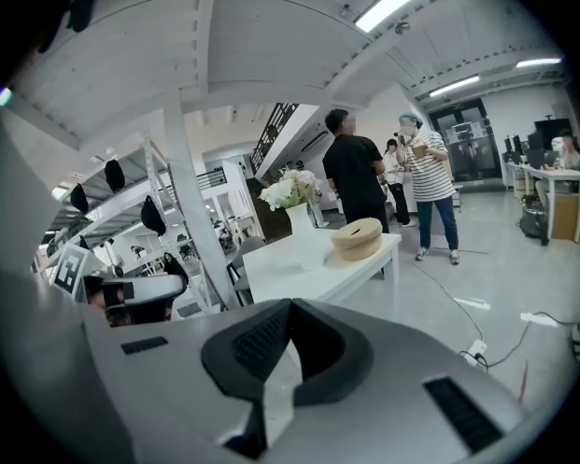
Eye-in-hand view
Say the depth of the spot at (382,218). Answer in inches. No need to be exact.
41 inches from the camera.
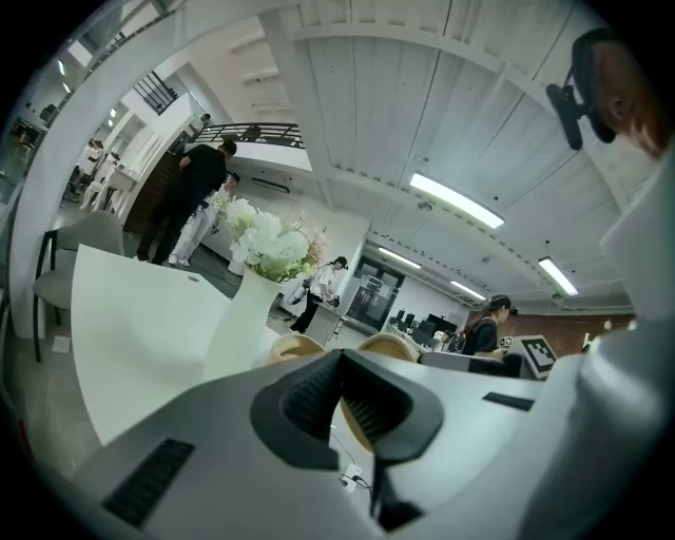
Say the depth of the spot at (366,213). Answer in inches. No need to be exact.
134 inches from the camera.
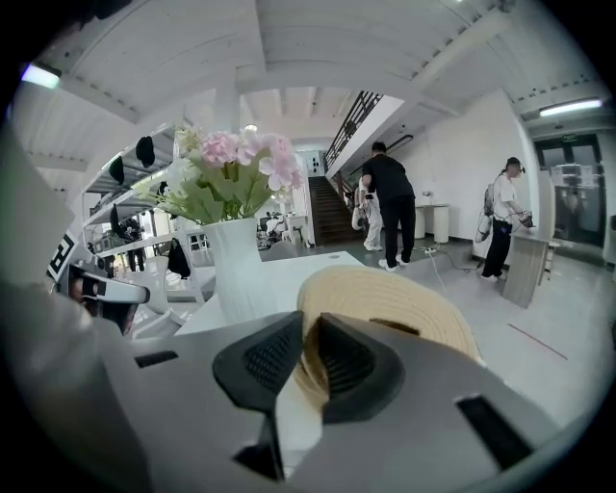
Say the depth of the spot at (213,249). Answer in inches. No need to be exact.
7 inches from the camera.
